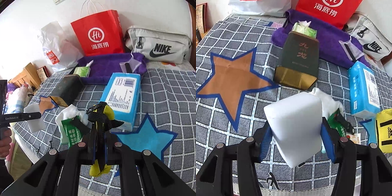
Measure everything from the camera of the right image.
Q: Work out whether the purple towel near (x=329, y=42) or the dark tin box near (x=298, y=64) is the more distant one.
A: the purple towel
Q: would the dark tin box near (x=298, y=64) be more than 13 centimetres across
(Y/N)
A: N
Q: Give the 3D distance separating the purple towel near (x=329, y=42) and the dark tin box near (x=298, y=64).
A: approx. 24.5 centimetres
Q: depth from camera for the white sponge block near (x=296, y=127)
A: approx. 8.9 centimetres
